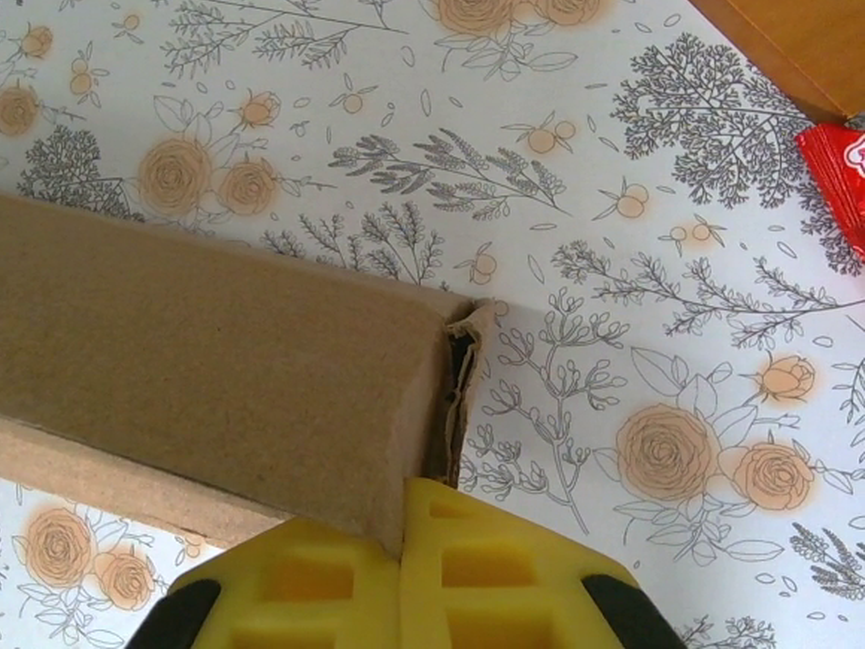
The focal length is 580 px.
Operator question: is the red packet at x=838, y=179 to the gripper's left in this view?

no

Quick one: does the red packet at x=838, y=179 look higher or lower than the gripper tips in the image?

higher

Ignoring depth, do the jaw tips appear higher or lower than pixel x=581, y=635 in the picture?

higher

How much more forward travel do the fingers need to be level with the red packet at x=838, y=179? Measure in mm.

around 148 millimeters

